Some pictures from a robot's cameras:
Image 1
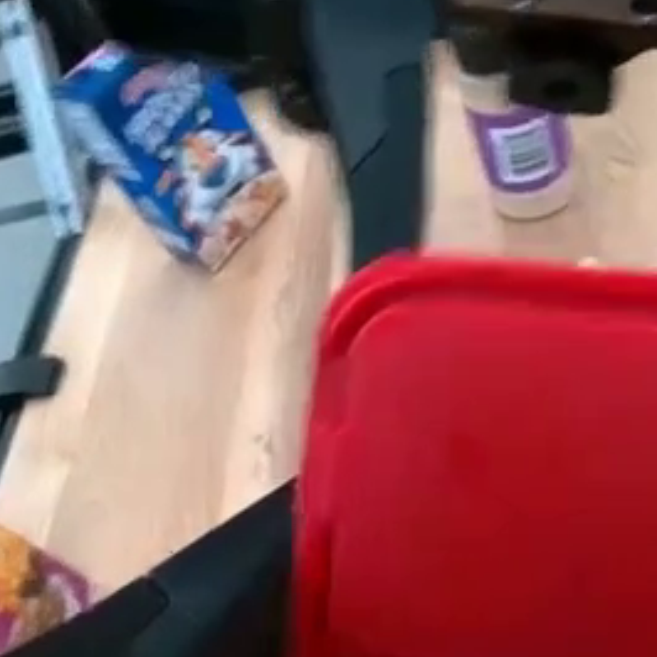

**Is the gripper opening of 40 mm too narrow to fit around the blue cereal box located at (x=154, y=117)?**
yes

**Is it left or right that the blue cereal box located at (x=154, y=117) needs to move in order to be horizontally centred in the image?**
right

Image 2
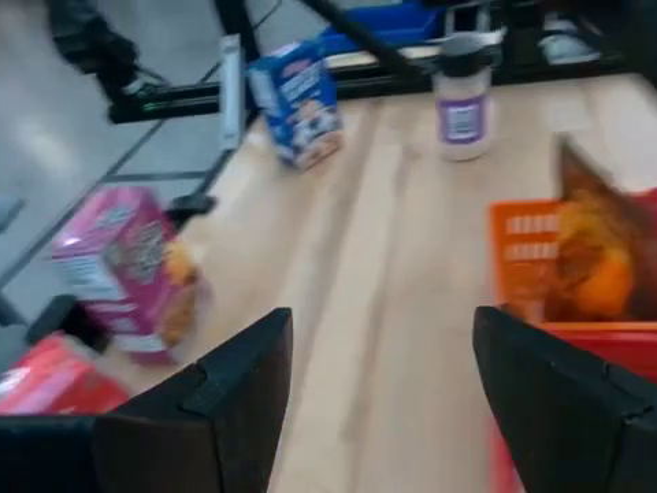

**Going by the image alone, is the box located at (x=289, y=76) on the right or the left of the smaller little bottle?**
left

